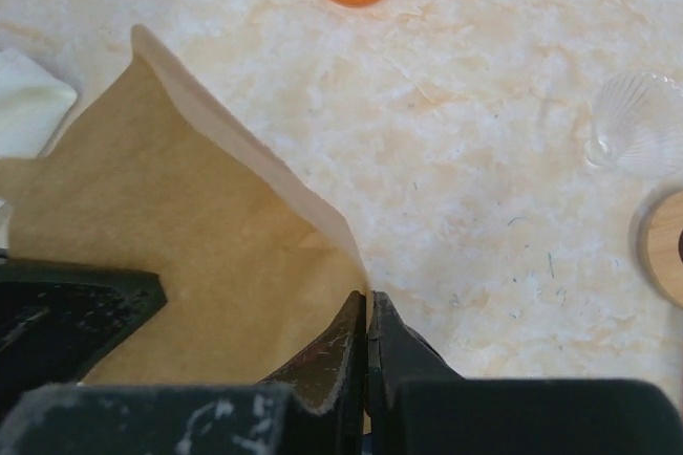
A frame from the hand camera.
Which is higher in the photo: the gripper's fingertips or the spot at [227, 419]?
the gripper's fingertips
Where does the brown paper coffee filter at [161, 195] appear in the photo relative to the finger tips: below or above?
above
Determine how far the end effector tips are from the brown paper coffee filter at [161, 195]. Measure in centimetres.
7.0cm
